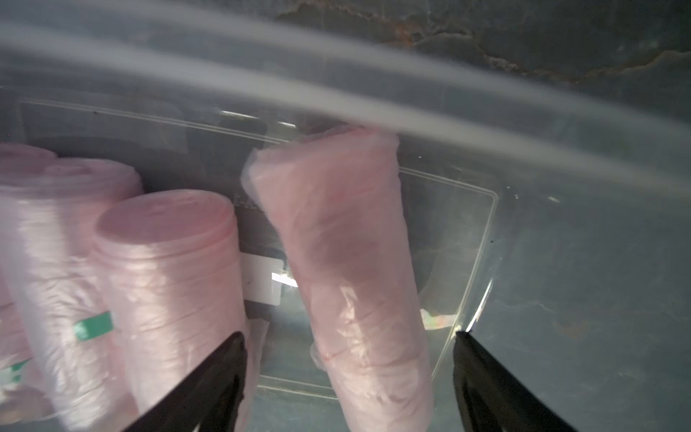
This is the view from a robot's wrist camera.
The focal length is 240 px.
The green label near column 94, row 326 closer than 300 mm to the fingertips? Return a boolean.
true
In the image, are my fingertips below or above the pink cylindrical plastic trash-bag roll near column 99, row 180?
below
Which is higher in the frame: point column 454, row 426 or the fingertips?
the fingertips
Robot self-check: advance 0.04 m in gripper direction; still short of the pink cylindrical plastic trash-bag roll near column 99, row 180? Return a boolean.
false
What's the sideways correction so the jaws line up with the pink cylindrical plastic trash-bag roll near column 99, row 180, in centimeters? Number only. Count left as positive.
10.0
